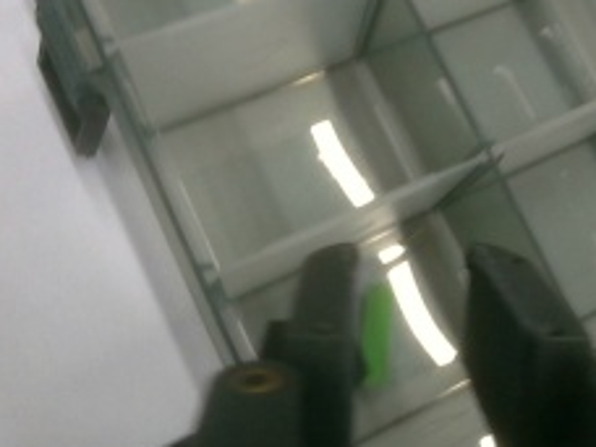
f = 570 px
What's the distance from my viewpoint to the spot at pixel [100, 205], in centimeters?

Around 15.0 centimetres.

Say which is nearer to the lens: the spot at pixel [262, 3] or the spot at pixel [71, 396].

Closer: the spot at pixel [262, 3]

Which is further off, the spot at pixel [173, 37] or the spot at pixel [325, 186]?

The spot at pixel [325, 186], I'd say.

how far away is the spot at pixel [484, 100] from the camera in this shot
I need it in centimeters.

Estimated at 16.2 centimetres.

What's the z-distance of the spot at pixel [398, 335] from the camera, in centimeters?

Approximately 14.5 centimetres.

